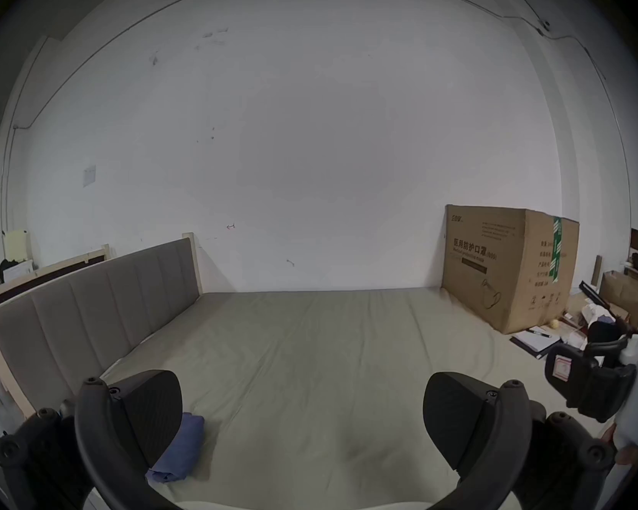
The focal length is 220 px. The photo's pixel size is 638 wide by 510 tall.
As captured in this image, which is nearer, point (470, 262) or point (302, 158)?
point (470, 262)

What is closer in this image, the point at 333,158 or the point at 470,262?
the point at 470,262

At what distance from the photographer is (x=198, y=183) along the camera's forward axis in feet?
3.646

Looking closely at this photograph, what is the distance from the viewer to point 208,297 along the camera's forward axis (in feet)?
3.716

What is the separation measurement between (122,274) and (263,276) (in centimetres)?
75.9

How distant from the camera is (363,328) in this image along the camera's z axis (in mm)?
795

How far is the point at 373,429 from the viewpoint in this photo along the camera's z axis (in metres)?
0.359

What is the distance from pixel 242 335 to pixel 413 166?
120.6 cm

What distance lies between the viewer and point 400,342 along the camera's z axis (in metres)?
0.687

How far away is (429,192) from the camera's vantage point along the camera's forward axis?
1.133 metres

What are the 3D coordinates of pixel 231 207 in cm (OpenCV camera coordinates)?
(-48.6, -27.3, 114.7)

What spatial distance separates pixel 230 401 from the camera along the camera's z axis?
0.432 metres

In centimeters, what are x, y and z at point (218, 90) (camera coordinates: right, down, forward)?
(-58.8, -101.9, 99.1)

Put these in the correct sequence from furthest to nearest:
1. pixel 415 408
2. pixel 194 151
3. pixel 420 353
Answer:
1. pixel 194 151
2. pixel 420 353
3. pixel 415 408

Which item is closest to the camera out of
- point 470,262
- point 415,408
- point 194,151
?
point 415,408

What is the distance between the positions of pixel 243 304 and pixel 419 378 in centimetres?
86.6

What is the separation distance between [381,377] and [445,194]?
3.588 feet

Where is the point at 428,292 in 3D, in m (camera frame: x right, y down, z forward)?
(0.625, 0.206, 1.130)

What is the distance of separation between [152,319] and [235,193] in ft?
2.579

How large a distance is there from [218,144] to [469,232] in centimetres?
142.8

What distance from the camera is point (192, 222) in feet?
3.795

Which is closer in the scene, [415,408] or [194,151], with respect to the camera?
[415,408]

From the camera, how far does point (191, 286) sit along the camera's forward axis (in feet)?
3.575
